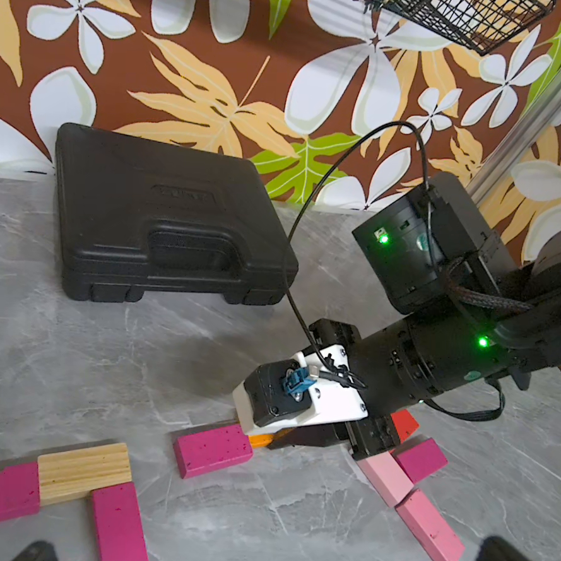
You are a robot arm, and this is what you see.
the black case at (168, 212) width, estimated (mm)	226
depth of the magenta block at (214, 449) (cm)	34.4
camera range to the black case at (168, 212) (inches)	16.3
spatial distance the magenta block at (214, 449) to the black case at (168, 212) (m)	0.216
